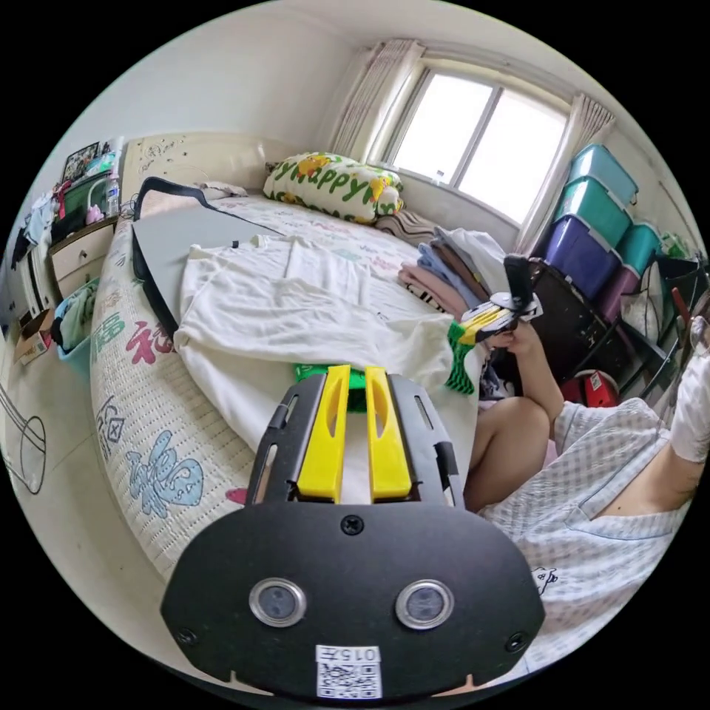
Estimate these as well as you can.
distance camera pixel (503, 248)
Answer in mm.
~1254 mm
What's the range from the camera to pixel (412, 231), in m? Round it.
~1.34 m
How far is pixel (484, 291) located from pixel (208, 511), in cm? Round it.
~76 cm
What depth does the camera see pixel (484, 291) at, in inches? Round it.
~22 in
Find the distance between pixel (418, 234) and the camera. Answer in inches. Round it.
~52 in
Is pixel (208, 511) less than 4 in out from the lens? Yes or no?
no
